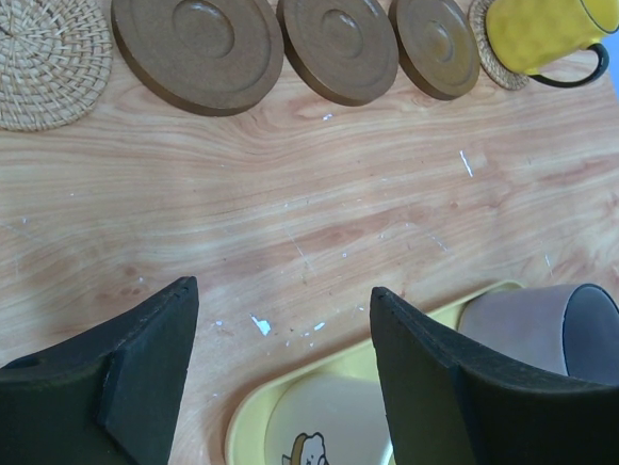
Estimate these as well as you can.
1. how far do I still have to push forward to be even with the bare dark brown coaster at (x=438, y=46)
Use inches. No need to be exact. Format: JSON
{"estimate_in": 12}
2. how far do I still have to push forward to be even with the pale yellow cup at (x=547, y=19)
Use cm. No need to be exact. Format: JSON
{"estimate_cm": 32}
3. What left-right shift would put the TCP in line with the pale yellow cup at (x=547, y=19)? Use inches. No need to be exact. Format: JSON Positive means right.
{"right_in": 9}
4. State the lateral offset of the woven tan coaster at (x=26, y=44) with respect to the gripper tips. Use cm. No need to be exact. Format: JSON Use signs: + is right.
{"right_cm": -13}
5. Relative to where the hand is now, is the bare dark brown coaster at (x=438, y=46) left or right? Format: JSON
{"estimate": "right"}
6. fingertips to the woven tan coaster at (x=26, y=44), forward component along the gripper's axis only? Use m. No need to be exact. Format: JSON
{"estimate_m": 0.13}
